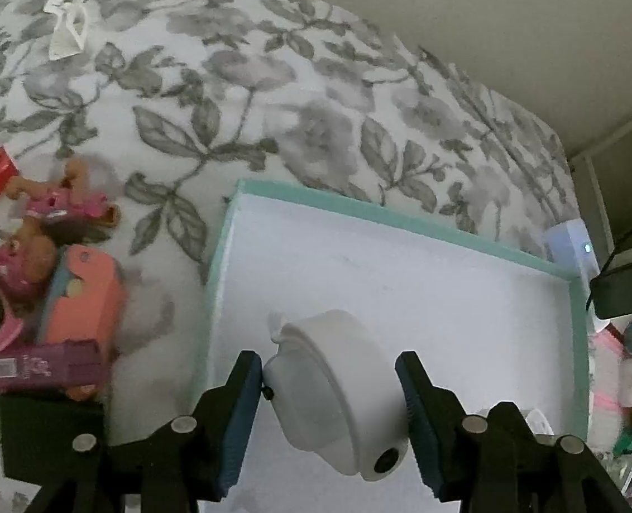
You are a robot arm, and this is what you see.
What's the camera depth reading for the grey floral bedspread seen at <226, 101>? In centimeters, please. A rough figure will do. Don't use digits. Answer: Twenty-one centimetres.
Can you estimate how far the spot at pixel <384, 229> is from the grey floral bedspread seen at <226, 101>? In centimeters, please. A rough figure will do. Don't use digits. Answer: Fourteen centimetres.
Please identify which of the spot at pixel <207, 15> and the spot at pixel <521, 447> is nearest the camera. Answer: The spot at pixel <521, 447>.
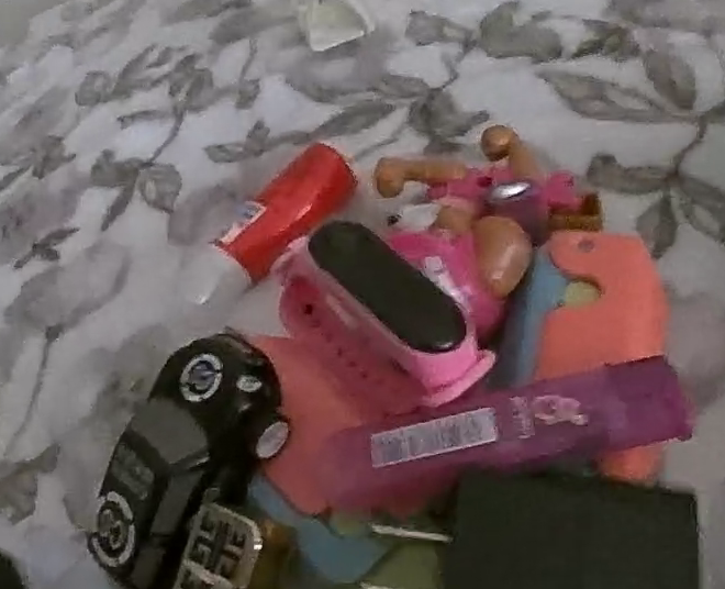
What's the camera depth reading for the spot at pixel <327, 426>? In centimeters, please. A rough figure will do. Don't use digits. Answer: Sixteen centimetres.
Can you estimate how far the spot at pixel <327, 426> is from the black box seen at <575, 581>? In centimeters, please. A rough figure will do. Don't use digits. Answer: Seven centimetres.
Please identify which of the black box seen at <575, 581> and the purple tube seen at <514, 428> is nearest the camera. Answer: The black box.
